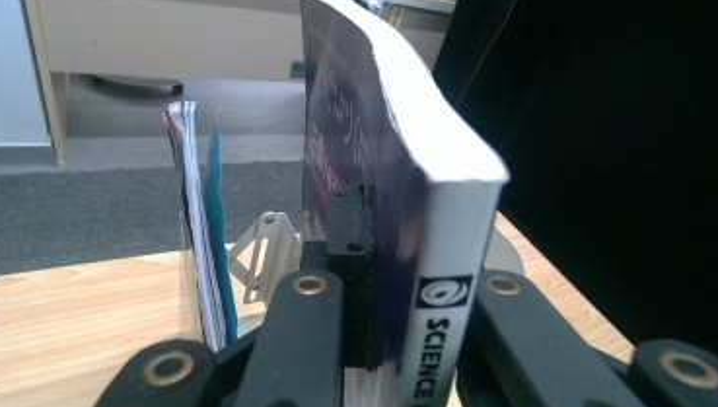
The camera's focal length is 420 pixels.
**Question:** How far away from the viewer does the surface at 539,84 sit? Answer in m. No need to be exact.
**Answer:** 1.53 meters or so.

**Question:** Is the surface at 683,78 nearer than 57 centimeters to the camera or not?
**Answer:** no

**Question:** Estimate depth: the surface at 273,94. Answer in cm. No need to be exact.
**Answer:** 218 centimeters from the camera.

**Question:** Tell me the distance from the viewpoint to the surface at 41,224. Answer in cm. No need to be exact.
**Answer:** That's 122 centimeters.

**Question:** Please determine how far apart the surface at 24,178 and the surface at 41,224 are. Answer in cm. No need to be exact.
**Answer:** The distance is about 24 centimeters.

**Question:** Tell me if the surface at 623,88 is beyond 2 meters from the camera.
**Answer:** no

